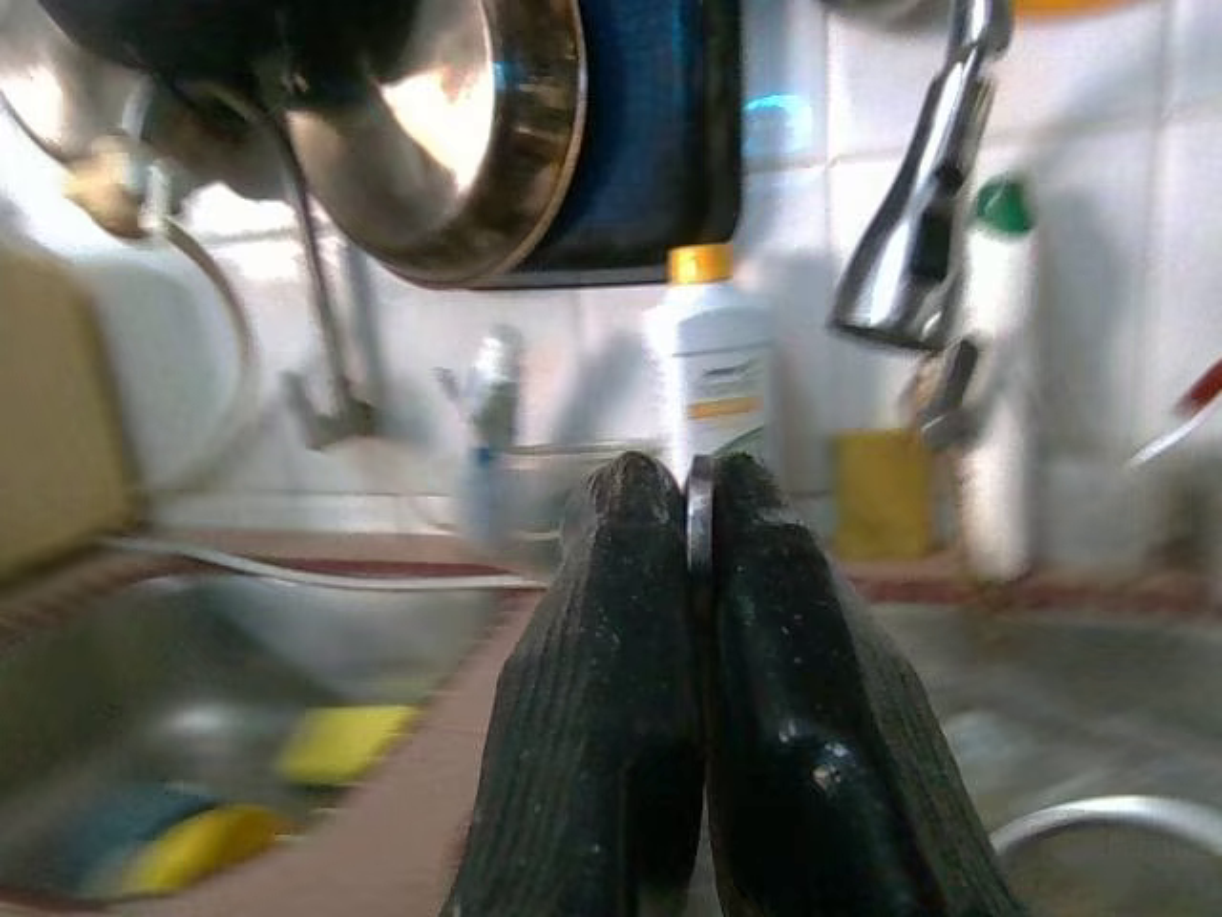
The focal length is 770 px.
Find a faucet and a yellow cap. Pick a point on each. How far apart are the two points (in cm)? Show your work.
Faucet: pixel (898, 291), depth ~ 30.5 cm
Yellow cap: pixel (694, 262), depth ~ 48.7 cm
Difference across the image ~ 8.3 cm
Depth difference = 48.7 - 30.5 = 18.2 cm
Distance = sqrt(difference across the image**2 + depth difference**2) = sqrt(8.3**2 + 18.2**2) = 20.0 cm
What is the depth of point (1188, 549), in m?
0.458
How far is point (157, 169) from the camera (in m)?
0.453
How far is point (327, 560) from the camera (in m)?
0.660
